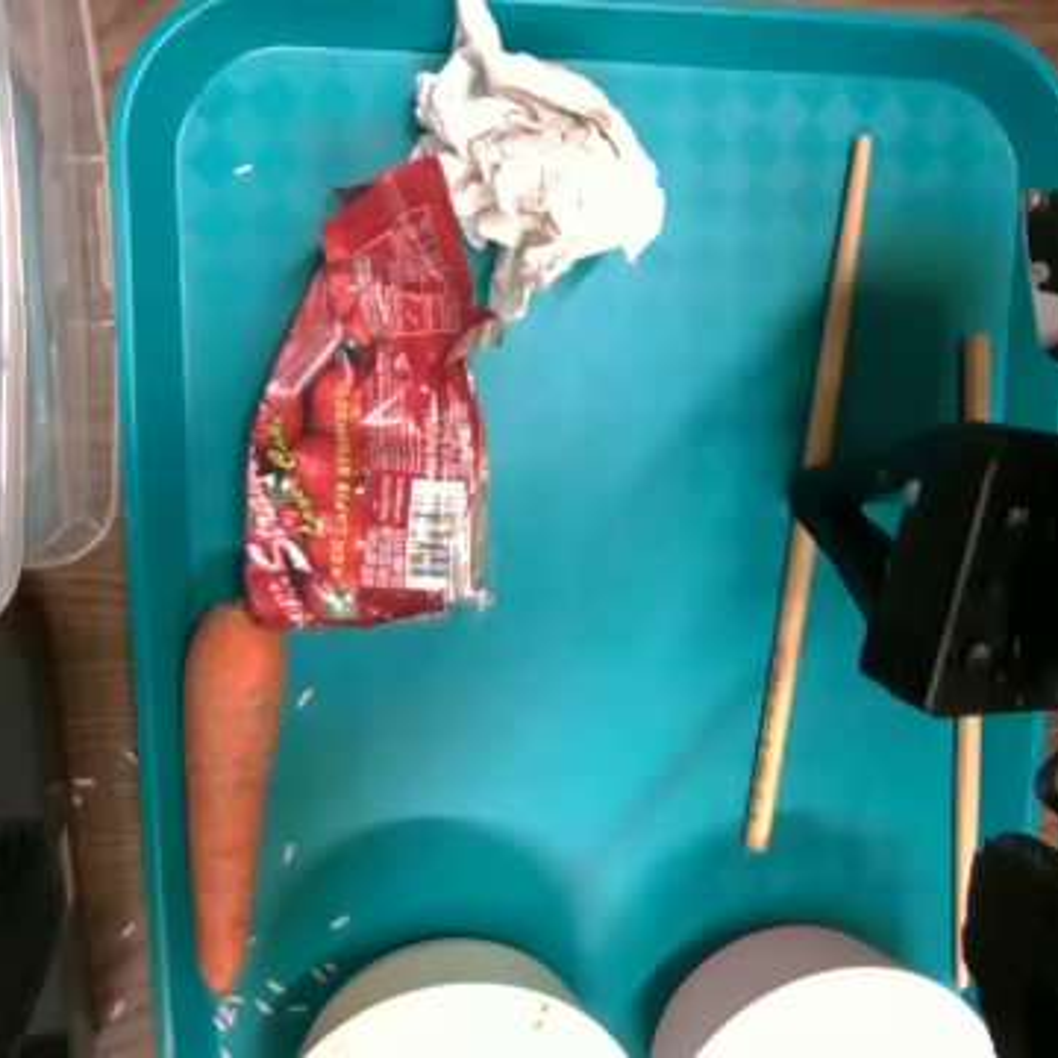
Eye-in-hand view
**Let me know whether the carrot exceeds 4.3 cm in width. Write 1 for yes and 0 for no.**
0

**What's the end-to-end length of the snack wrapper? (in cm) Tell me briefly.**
Along its longest axis, the snack wrapper measures 12.6 cm.

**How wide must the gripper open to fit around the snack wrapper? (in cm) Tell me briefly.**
A grasp on the snack wrapper requires a jaw opening of about 6.0 cm.

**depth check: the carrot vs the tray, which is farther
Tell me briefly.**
Looking at the carrot and the tray, the one further back is the tray.

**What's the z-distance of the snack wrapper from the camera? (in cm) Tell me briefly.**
From the lens, the snack wrapper is about 28.1 cm away.

